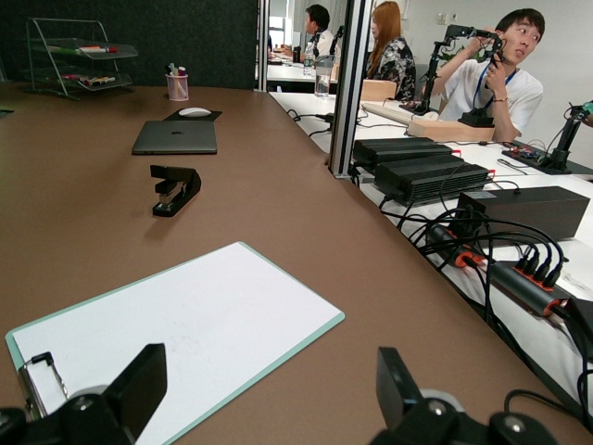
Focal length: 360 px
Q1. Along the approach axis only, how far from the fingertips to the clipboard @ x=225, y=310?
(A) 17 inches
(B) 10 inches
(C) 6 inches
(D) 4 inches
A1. (B)

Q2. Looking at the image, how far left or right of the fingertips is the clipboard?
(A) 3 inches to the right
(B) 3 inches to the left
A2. (B)

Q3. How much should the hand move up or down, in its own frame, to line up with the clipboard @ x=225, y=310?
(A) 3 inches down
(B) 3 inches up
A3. (A)

